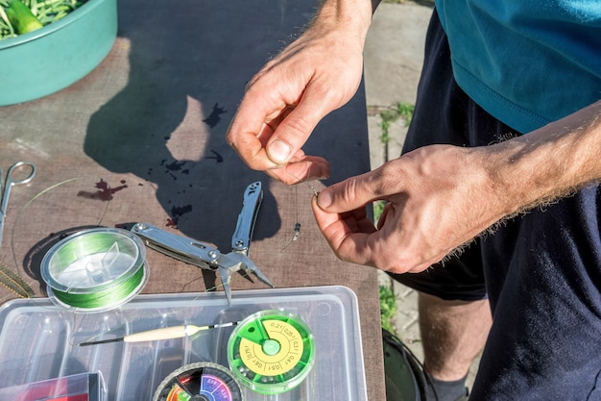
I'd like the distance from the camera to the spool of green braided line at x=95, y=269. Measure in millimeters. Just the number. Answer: 691
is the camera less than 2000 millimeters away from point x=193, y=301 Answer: Yes
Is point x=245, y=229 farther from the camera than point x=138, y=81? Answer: No
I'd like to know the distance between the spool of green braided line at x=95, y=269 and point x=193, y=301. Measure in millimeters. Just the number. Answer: 83
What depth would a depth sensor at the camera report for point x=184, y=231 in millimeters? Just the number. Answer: 728
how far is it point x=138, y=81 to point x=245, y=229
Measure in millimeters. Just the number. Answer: 243
